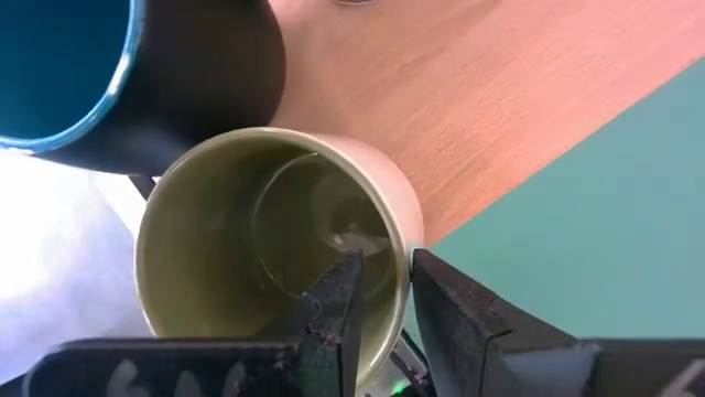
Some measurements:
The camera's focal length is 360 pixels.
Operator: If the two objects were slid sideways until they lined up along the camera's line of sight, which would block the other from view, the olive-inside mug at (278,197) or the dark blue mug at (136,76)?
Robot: the dark blue mug
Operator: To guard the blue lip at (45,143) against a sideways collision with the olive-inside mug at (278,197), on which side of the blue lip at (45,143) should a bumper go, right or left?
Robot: right
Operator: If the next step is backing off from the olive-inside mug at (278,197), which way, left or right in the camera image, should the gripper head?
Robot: right
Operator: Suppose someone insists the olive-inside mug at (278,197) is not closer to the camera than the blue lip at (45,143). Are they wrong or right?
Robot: right
